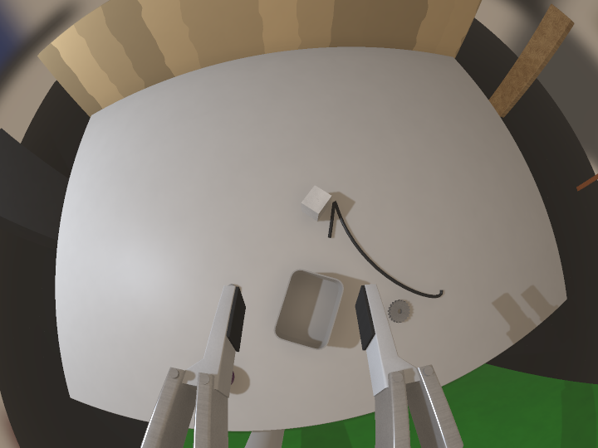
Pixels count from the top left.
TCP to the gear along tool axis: 0.120 m.
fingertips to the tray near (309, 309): 0.262 m.
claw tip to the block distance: 0.275 m.
